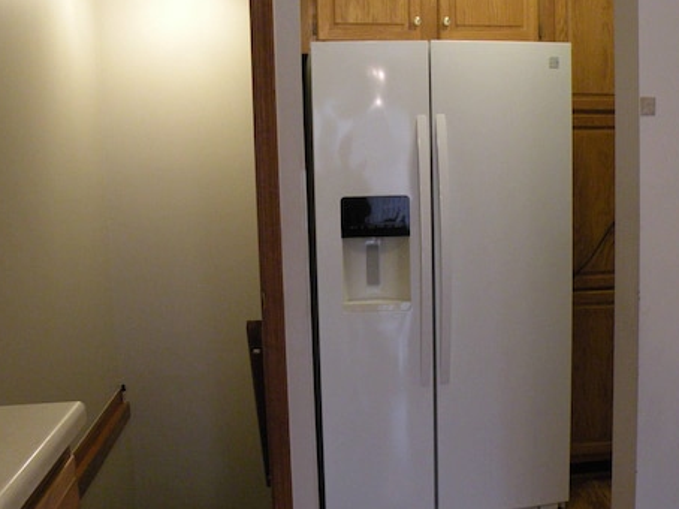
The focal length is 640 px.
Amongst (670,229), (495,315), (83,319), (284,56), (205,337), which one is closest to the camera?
(670,229)

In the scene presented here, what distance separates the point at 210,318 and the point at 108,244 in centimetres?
65

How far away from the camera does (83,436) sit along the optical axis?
2.82 metres

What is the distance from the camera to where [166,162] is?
3455 millimetres

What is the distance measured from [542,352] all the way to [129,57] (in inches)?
99.2

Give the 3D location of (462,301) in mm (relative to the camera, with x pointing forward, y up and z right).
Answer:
(2275, -168, 442)

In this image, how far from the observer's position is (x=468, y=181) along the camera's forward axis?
2.25 m

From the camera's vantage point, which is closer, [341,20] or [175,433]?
[341,20]

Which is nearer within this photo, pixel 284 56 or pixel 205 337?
pixel 284 56

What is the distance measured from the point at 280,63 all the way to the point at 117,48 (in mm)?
1811

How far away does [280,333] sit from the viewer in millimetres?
1996

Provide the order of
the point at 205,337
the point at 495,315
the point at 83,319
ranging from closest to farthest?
the point at 495,315 → the point at 83,319 → the point at 205,337

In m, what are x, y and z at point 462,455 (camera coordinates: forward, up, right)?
(2.33, -0.74, 0.45)

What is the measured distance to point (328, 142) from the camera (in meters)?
2.23

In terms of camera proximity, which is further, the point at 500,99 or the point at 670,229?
the point at 500,99

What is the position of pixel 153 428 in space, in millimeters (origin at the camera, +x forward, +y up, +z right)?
(3554, -940, -998)

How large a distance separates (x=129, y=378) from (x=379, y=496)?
5.74ft

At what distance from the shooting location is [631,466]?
1388 millimetres

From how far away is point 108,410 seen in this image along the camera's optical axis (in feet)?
10.7

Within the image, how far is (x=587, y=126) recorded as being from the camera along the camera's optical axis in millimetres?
2620

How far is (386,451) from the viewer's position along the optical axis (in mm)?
2319

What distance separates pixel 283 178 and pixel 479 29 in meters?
1.17

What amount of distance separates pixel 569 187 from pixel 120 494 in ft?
8.50
